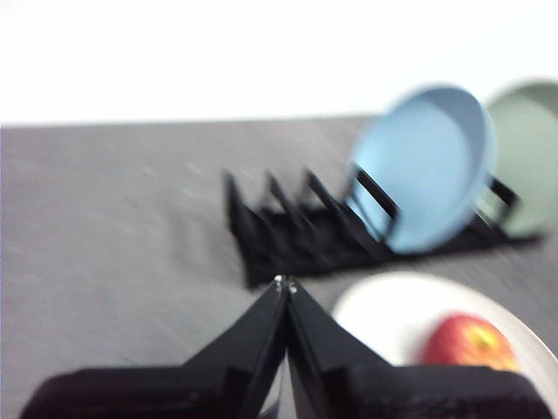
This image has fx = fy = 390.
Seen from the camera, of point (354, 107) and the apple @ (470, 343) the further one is point (354, 107).
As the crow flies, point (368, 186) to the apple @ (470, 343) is 227 mm.
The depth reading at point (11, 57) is 641 mm.
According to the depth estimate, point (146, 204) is 535 mm from the camera.
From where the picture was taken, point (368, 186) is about 487 mm away.
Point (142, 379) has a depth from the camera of 55 mm.
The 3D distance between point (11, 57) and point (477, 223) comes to 755 mm.
